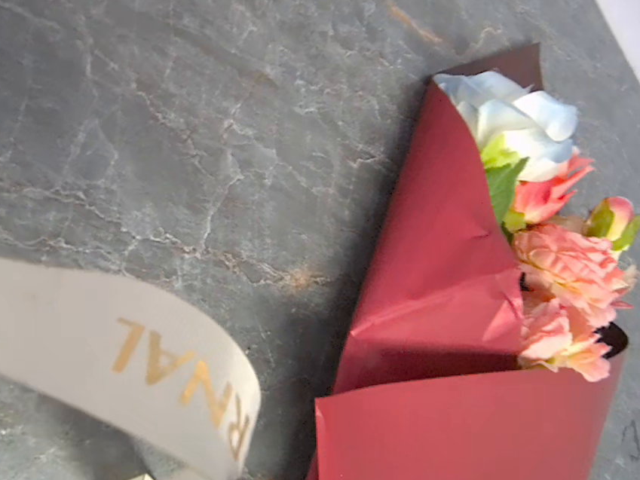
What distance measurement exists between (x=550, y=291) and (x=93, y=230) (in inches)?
11.05

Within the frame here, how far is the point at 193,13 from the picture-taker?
22.8 cm

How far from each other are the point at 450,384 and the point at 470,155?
114 mm

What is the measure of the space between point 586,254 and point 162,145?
10.56 inches

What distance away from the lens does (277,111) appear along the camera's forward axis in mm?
263

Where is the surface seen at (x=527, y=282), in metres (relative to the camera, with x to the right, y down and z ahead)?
(0.125, 0.024, 0.357)

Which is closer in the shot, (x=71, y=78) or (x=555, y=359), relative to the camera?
(x=71, y=78)

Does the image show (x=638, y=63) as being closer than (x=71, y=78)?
No

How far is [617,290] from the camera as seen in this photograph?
38.7cm

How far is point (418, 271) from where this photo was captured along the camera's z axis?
0.278 meters

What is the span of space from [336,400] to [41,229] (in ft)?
0.473

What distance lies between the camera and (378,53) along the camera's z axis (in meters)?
0.315

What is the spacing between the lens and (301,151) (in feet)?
0.900

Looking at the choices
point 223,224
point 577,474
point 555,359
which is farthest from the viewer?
point 577,474

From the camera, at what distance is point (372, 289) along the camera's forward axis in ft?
0.894

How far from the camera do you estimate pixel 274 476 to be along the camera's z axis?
26.5cm

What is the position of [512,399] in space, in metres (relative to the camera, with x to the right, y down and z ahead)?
(0.101, 0.082, 0.309)

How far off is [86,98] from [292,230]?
0.122m

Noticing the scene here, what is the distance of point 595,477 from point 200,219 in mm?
455

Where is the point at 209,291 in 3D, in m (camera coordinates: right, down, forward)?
(-0.053, 0.023, 0.236)

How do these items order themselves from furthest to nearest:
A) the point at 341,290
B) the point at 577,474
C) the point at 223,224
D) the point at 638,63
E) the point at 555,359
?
the point at 638,63, the point at 577,474, the point at 555,359, the point at 341,290, the point at 223,224

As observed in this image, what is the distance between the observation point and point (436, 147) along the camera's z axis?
299 millimetres

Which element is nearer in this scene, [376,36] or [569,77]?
[376,36]
